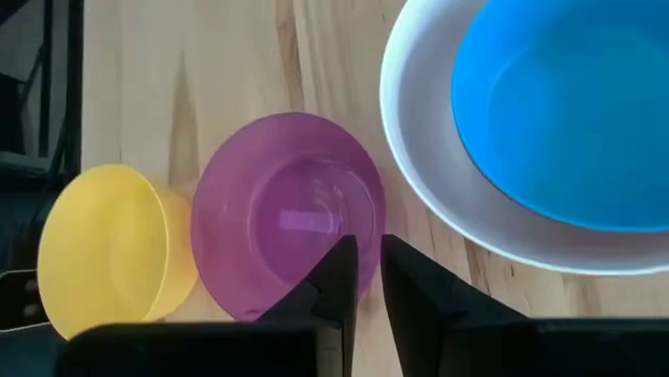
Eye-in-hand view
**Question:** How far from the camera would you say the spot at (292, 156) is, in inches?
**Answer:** 9.0 in

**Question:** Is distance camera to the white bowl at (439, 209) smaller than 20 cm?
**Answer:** Yes

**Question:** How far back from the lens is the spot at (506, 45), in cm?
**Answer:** 17.5 cm

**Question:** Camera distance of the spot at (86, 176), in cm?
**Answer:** 23.9 cm

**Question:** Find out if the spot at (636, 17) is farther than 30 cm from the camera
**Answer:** No

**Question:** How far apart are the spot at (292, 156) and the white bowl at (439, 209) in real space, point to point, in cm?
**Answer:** 11.8 cm

